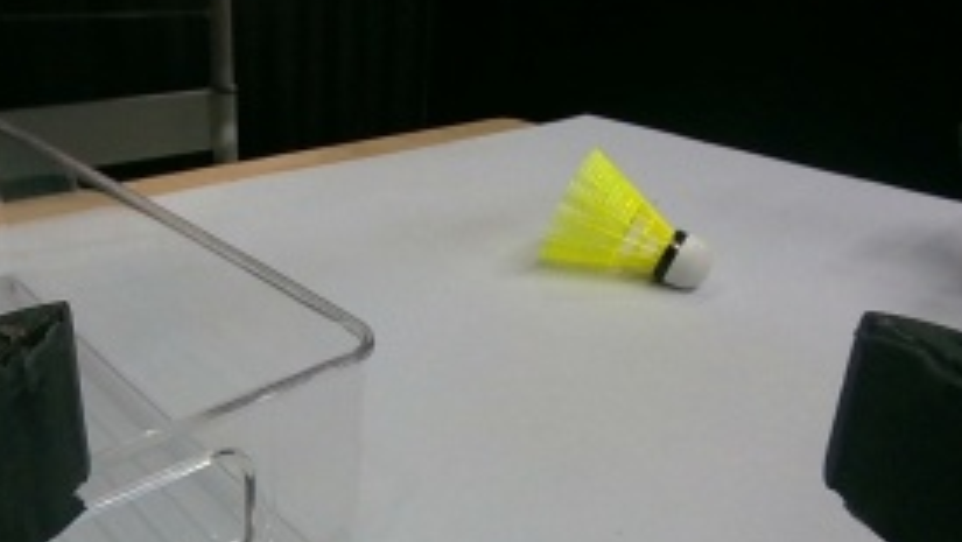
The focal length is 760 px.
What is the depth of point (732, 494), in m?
0.245
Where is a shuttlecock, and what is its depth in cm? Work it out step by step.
Location: (613, 236)
Opposite edges: (561, 201), (709, 265)
Size in the image = √((709 − 561)² + (265 − 201)²) = 161 px
True size ≈ 7.9 cm
Depth = focal length × true size ÷ size in the image = 760 × 7.9 ÷ 161 = 37.3 cm
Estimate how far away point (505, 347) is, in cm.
32.4
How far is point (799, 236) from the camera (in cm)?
46.5
